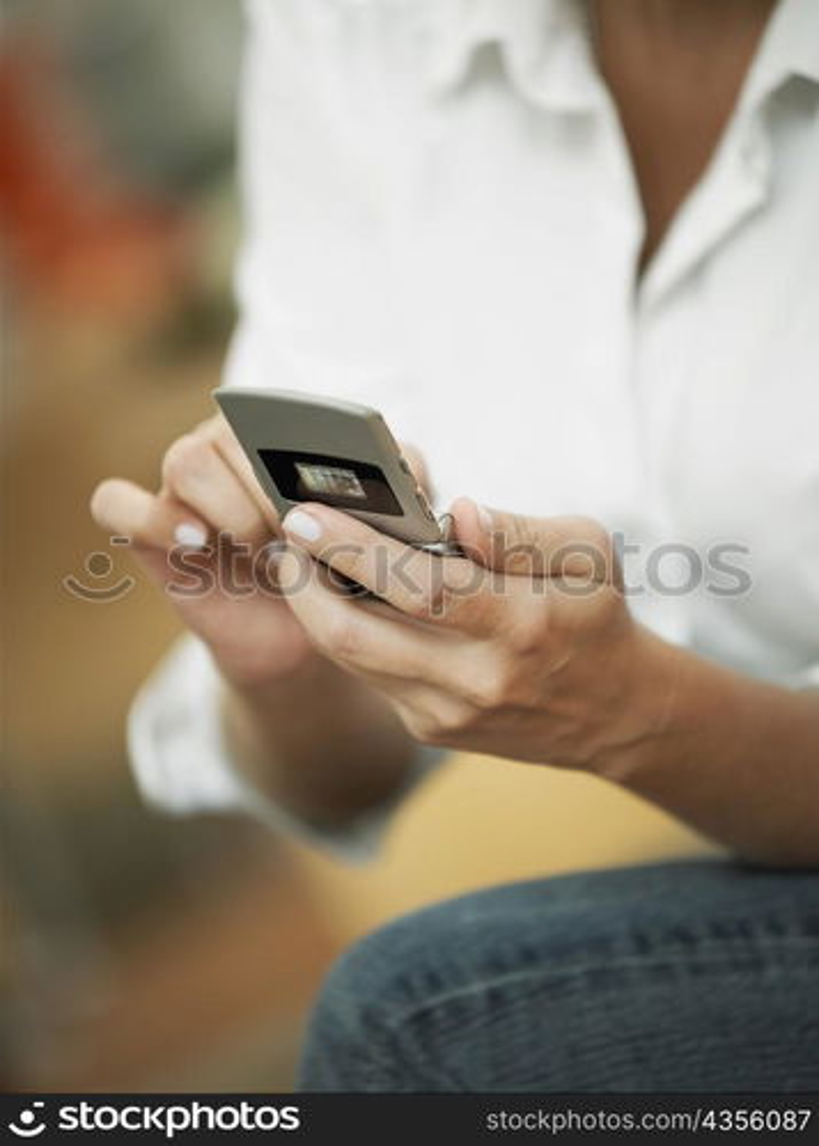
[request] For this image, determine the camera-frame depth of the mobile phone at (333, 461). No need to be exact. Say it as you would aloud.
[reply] twenty-eight inches
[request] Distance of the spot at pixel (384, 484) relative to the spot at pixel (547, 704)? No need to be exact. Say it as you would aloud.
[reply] four inches
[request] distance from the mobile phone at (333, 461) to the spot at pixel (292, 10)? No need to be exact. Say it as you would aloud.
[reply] fourteen inches
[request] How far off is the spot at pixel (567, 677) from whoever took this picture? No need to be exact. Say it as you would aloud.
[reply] twenty-nine inches
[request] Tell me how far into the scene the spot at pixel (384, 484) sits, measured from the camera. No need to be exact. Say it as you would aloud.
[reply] twenty-seven inches
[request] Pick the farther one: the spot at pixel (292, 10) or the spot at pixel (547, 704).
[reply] the spot at pixel (292, 10)
